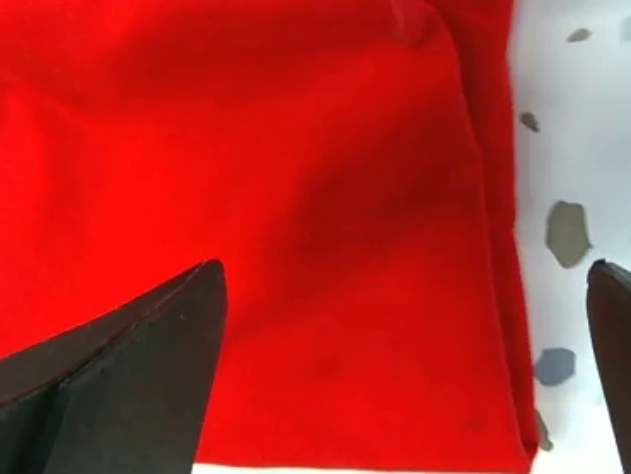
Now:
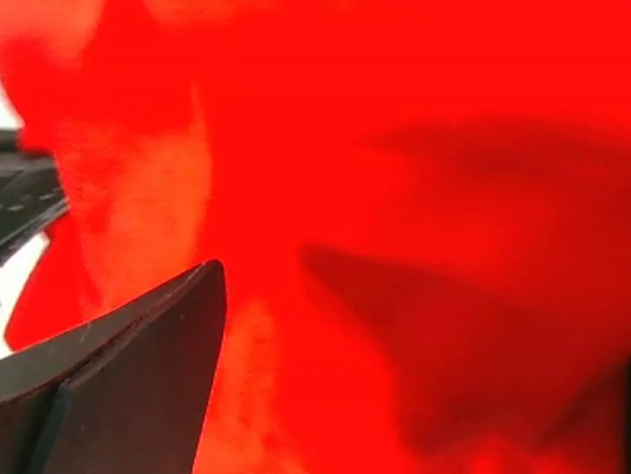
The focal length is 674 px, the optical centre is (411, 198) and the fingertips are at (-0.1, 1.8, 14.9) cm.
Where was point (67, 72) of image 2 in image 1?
out of view
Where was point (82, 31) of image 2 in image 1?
out of view
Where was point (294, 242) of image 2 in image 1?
[138, 186]
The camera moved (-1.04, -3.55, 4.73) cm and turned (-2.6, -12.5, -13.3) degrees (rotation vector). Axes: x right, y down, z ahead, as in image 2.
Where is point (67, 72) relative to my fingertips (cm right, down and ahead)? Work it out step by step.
Match in image 1: out of view, so can't triangulate
Estimated depth ≈ 15.7 cm
Right of the camera = (x − centre x) × depth / focal length = (67 − 411) × 15.7 / 674 = -8.0 cm
Down from the camera = (y − centre y) × depth / focal length = (72 − 198) × 15.7 / 674 = -2.9 cm
From the fingertips = (right, down, depth) − fingertips = (-8.0, -2.9, 15.7) − (-0.1, 1.8, 14.9) = (-7.9, -4.7, 0.8) cm
If I closed now, would that point be between the fingertips? no
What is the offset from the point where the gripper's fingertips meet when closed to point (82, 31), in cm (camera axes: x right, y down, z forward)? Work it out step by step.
Match in image 1: out of view, so can't triangulate
Estimated depth ≈ 14.6 cm
Right of the camera = (x − centre x) × depth / focal length = (82 − 411) × 14.6 / 674 = -7.1 cm
Down from the camera = (y − centre y) × depth / focal length = (31 − 198) × 14.6 / 674 = -3.6 cm
From the fingertips = (right, down, depth) − fingertips = (-7.1, -3.6, 14.6) − (-0.1, 1.8, 14.9) = (-7.0, -5.4, -0.3) cm
If I closed now, would that point be between the fingertips? no
